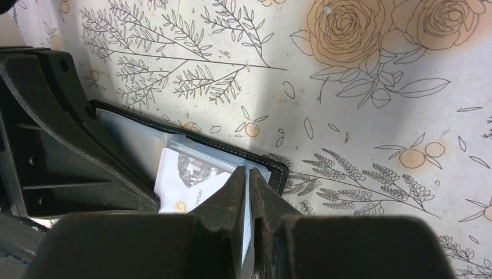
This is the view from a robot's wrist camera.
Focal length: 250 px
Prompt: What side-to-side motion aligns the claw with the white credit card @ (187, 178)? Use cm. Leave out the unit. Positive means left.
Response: 4.0

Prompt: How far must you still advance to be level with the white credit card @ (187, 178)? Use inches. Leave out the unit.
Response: 0.3

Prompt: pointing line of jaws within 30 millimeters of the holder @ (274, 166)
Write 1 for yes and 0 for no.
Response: 1

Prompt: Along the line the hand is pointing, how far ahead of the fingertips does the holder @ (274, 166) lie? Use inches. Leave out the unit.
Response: 0.3

